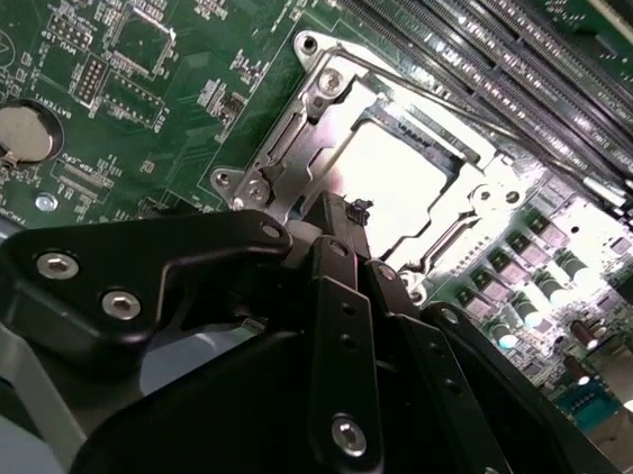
[request] What's the range from the camera to the point at (234,89) in metres?
[reply] 0.151 m
[request] What's the range from the camera to the point at (160,176) in metres?
[reply] 0.165 m
[request] What's the range from the camera to the point at (36,352) in metres?
[reply] 0.067 m
